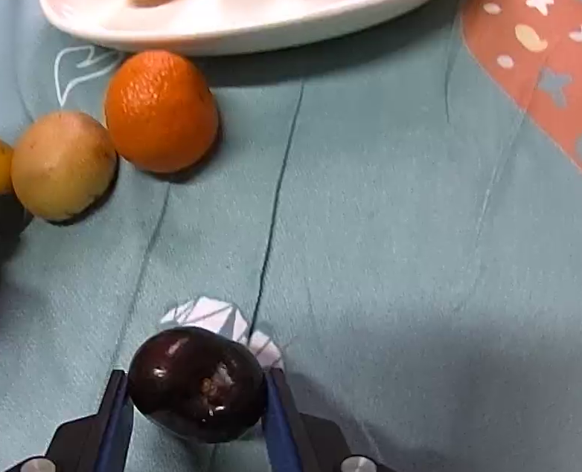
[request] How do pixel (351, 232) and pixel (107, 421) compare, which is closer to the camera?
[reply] pixel (107, 421)
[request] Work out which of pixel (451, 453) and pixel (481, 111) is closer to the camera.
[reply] pixel (451, 453)
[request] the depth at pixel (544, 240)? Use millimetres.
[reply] 135 millimetres
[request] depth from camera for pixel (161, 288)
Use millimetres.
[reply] 149 millimetres
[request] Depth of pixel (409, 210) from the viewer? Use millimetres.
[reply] 147 millimetres
